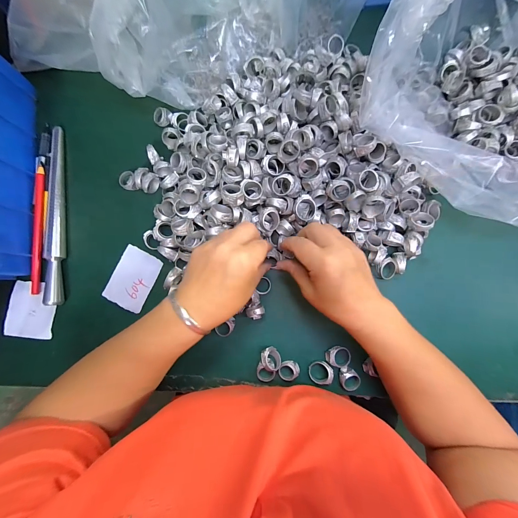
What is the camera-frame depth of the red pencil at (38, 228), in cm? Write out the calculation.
Edge pixels: (40, 161), (35, 294)
Real span across the line of sight ≈ 17.6 cm
Span in pixels = sqrt((40 - 35)^2 + (294 - 161)^2) = 133 px
Focal length ≈ 260 px
Depth = focal length * real span / span in pixels = 260 * 17.6 / 133 = 34.4 cm
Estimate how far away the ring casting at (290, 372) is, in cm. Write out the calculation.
Edge pixels: (277, 371), (299, 371)
Real span across the line of sight ≈ 2.8 cm
Span in pixels = 299 - 277 = 22 px
Depth = focal length * real span / span in pixels = 260 * 2.8 / 22 = 33.1 cm
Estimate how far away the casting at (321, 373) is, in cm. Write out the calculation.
Edge pixels: (308, 373), (334, 373)
Real span across the line of sight ≈ 3.2 cm
Span in pixels = 334 - 308 = 26 px
Depth = focal length * real span / span in pixels = 260 * 3.2 / 26 = 32.0 cm
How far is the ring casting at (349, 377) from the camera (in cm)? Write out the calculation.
Edge pixels: (349, 366), (349, 391)
Real span across the line of sight ≈ 3.1 cm
Span in pixels = 391 - 366 = 25 px
Depth = focal length * real span / span in pixels = 260 * 3.1 / 25 = 32.2 cm
